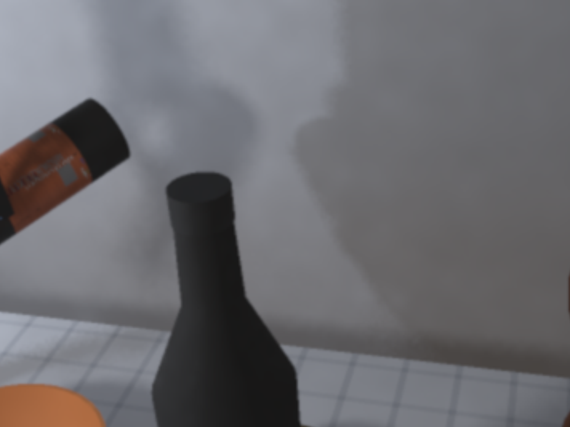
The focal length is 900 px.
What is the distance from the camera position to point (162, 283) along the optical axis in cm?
103.5

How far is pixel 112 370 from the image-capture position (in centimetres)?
77.5

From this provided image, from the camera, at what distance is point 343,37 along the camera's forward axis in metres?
0.833

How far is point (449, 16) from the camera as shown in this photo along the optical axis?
2.619ft

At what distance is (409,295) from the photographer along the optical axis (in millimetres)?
953

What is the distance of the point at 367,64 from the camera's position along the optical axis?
2.755ft
